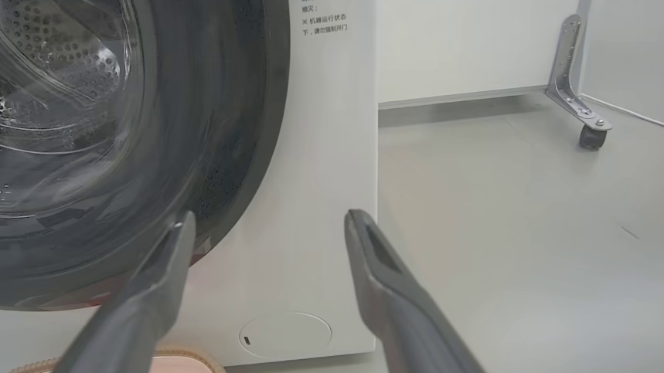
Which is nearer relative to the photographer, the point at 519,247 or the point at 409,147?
the point at 519,247

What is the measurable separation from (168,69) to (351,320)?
344 millimetres

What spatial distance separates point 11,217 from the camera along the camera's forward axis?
306 mm

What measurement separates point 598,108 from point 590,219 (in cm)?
47.9

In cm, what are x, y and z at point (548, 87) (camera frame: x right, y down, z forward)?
(53.4, -24.4, 103.2)

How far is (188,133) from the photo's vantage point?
0.946ft

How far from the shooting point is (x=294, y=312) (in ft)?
1.432

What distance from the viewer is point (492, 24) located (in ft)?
3.034

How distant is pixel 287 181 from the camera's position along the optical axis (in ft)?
1.091

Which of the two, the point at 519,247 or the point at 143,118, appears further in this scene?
the point at 519,247

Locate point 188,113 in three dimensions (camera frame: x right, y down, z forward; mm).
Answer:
(-108, -55, 282)

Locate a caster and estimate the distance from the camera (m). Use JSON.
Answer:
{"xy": [588, 133], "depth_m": 0.921}

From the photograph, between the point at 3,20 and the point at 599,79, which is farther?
the point at 599,79

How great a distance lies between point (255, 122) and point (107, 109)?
13.7 cm

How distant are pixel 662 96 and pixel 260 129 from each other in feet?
4.066

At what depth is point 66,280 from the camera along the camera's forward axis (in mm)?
326

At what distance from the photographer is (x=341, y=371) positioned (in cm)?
52.6

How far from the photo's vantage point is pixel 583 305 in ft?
1.975
